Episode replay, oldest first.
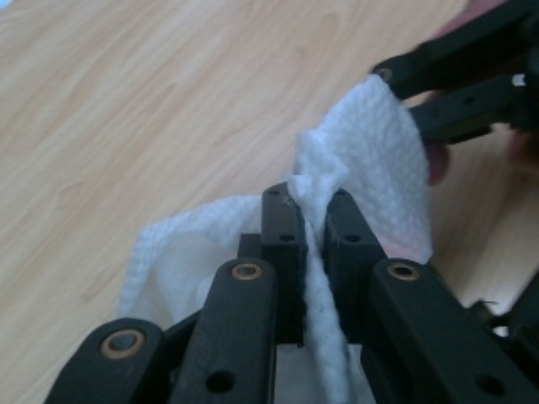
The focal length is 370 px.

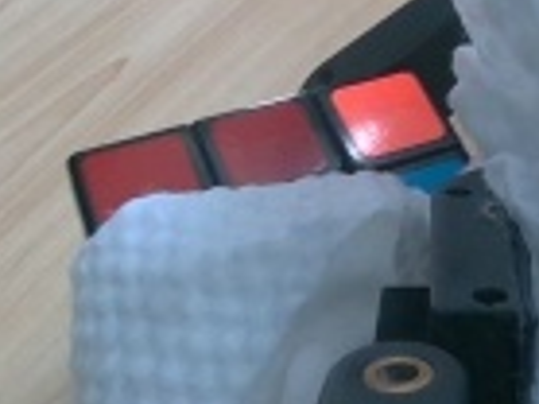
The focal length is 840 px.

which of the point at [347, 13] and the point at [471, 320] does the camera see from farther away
The point at [347, 13]
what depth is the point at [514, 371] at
Approx. 0.08 metres
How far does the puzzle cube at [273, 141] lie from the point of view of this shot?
Approx. 0.13 metres
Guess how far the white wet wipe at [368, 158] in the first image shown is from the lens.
Approx. 0.10 metres
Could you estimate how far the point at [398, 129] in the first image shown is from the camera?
Approx. 0.10 metres
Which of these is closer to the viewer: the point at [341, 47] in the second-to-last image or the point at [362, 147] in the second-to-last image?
The point at [362, 147] in the second-to-last image
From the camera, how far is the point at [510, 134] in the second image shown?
Approx. 0.09 metres
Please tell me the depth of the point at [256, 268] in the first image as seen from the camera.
Approx. 0.07 metres
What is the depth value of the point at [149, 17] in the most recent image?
Approx. 0.29 metres
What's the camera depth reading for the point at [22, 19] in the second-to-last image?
Approx. 0.30 metres
